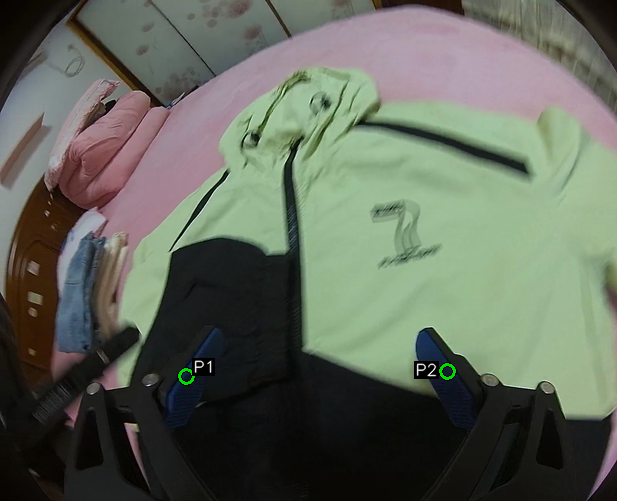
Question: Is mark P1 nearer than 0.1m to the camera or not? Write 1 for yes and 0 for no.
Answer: 1

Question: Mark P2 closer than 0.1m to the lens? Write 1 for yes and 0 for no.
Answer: 1

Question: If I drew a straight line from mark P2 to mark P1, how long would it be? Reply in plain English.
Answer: 0.093m or so.

